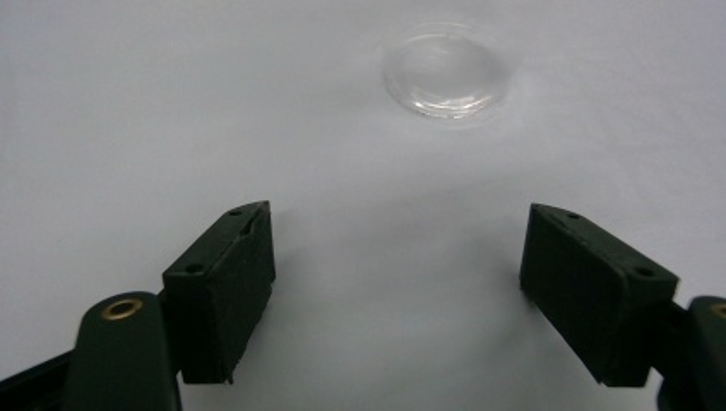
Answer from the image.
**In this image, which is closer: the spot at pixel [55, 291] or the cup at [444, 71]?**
the spot at pixel [55, 291]

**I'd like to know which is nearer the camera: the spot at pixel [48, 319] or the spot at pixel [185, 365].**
the spot at pixel [185, 365]

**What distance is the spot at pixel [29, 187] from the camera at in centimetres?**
approximately 11.9 cm

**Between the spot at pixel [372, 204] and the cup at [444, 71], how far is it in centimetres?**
approximately 6.6 cm

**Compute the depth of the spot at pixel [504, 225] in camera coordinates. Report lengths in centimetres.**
approximately 11.4 cm

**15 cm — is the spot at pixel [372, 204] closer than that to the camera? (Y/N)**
Y

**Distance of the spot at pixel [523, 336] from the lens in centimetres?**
approximately 9.8 cm

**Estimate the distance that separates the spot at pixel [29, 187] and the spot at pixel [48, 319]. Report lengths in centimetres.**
approximately 4.8 cm

